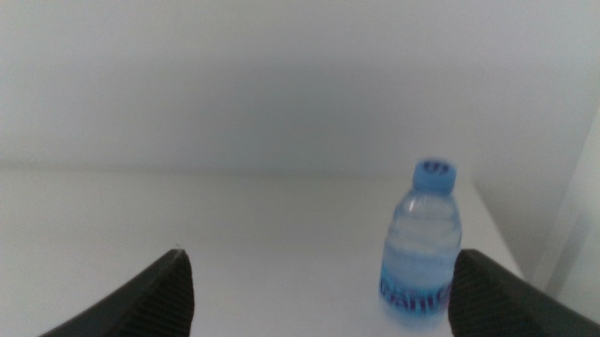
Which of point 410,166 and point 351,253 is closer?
point 351,253

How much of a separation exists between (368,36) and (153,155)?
35.7cm

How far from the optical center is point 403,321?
39.0 centimetres

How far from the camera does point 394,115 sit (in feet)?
1.931

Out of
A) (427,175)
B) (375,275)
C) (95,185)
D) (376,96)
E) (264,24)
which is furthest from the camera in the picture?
(95,185)

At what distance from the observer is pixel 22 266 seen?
0.466 metres

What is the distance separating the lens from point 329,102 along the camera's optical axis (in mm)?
583

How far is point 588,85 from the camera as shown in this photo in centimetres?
55.2

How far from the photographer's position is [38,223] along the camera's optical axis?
1.751 ft

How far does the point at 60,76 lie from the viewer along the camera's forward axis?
583mm

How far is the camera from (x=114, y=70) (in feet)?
1.887

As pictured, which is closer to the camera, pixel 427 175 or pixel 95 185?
pixel 427 175

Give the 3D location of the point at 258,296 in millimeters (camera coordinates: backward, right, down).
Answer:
(-430, -36, 128)

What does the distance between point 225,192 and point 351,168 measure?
19.0 centimetres

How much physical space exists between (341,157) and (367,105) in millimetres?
90

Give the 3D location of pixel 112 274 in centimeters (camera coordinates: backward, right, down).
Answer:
(-45.5, -19.3, 11.1)

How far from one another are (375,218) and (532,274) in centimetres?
36.4

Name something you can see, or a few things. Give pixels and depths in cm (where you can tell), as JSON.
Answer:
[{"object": "table", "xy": [235, 225], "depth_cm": 53.3}, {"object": "water bottle", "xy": [424, 238]}]
